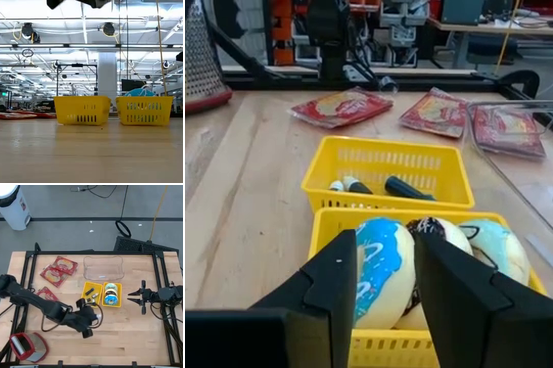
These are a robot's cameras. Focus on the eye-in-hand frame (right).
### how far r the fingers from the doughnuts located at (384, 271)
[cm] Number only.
9.6

